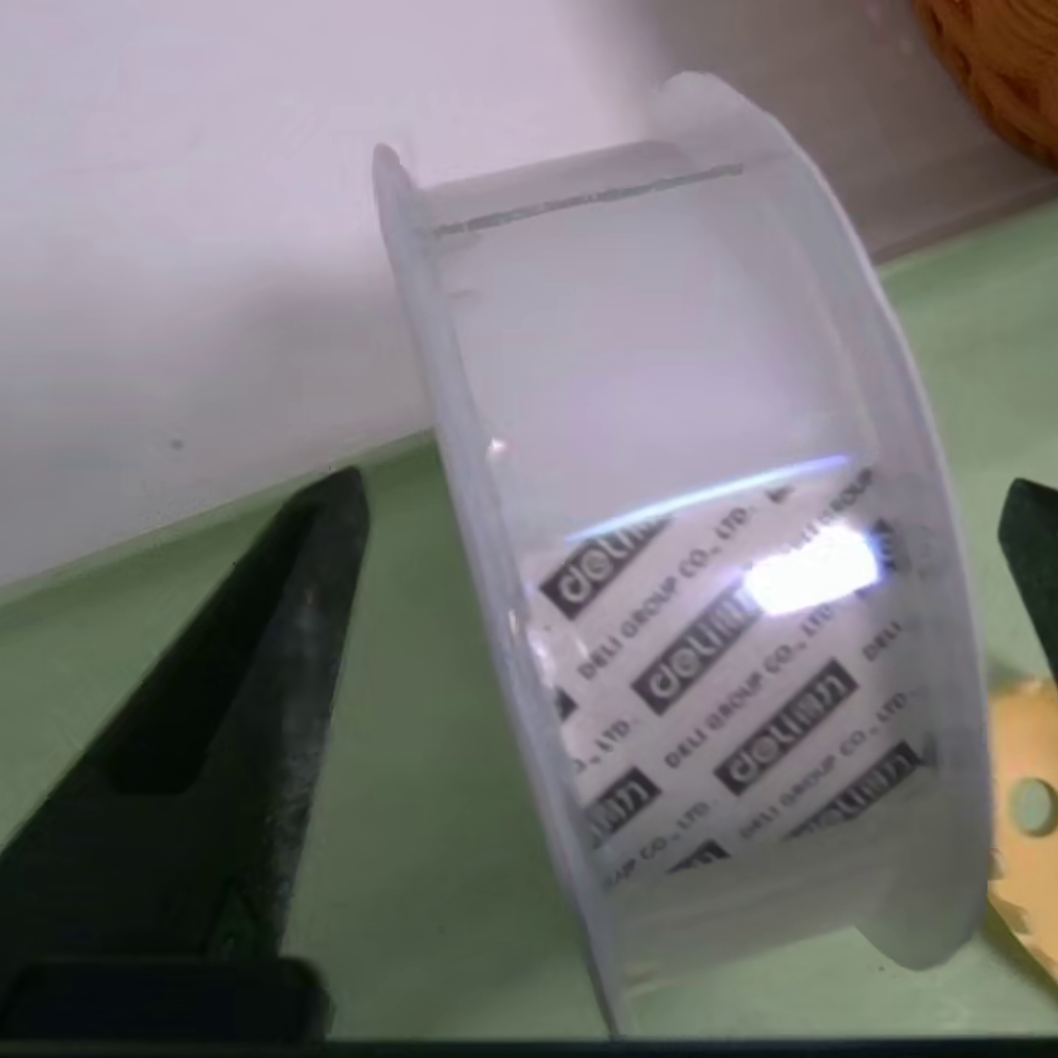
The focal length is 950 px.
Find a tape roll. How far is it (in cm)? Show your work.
Location: (692, 457)
Edges: (482, 602), (947, 481)
Span in the image = √((947 - 482)² + (602 - 481)²) = 480 px
Actual span ≈ 4.0 cm
Depth = focal length · actual span / span in the image = 950 · 4.0 / 480 = 7.9 cm
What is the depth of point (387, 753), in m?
0.17
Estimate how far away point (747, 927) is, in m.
0.09
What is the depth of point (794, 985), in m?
0.16
